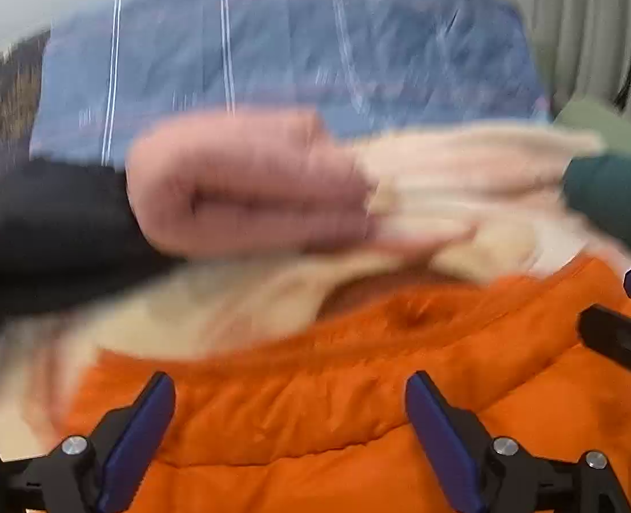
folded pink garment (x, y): column 243, row 188
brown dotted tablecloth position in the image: brown dotted tablecloth not visible
